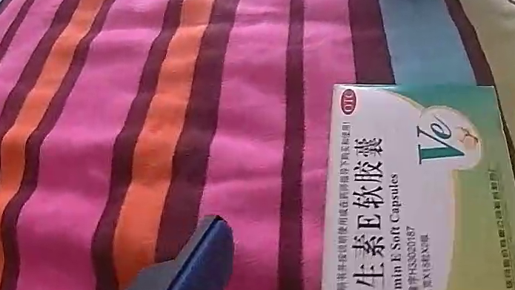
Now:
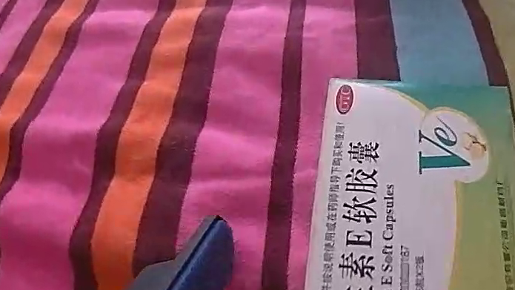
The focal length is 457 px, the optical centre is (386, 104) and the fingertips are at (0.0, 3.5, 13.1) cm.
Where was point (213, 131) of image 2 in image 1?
[223, 138]
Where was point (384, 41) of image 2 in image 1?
[379, 52]
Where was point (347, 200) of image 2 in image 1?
[356, 189]
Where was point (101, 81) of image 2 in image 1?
[113, 95]
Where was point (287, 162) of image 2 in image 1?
[295, 163]
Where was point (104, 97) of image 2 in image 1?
[117, 110]
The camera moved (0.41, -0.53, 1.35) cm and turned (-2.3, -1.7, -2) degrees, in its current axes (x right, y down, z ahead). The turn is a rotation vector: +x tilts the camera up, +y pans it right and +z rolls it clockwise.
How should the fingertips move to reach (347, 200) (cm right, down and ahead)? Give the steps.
Same point in image 1: (356, 189)
Lens distortion: small
Corrected for the turn = (356, 189) rotated by (2.3, 1.7, 2) degrees = (367, 169)
Shift in y = 169 − 200 = -31 px
Pixels from centre = 169 − 104 = 65 px
Depth = (focal length × move down − pixels from centre × move ahead) ÷ shift = (457 × (-0.53) − 65 × 1.35) ÷ (-31) = (-242.21 − 87.75) ÷ (-31) = -329.96 ÷ (-31) = 10.6 cm
Right of the camera = (x − centre x) × depth ÷ focal length = (347 − 386) × 10.6 ÷ 457 = -0.9 cm
Down from the camera = (y − centre y) × depth ÷ focal length = (200 − 104) × 10.6 ÷ 457 = 2.2 cm
From the fingertips = (right, down, depth) − fingertips = (-0.9, 2.2, 10.6) − (0.0, 3.5, 13.1) = (-0.9, -1.3, -2.5) cm
Between the fingers? no
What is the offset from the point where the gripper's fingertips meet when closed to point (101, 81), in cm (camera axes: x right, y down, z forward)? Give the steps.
Same point in image 1: (113, 95)
Lens distortion: too large to triangulate
Depth ≈ 15.2 cm
Right of the camera ≈ -11.0 cm
Down from the camera ≈ -0.9 cm
From the fingertips = (right, down, depth) − fingertips = (-11.0, -0.9, 15.2) − (0.0, 3.5, 13.1) = (-11.0, -4.4, 2.1) cm
Between the fingers? no
